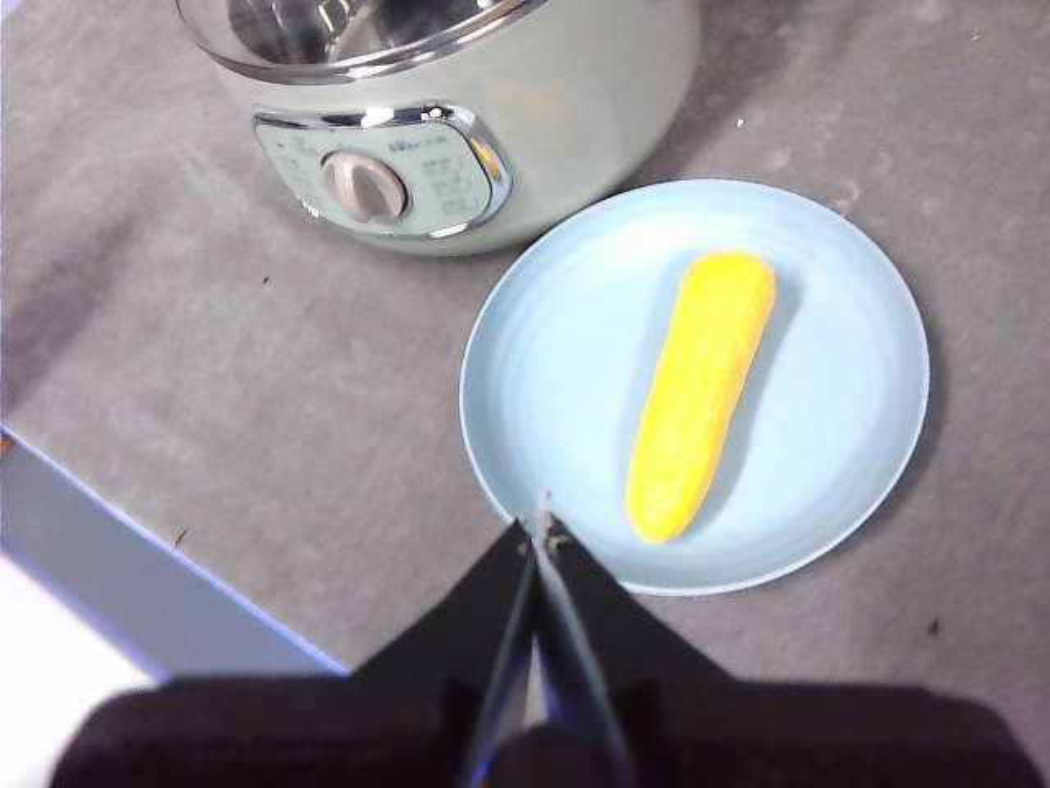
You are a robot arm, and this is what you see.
width of the corn: 3.6 centimetres
the corn longest visible dimension: 13.2 centimetres
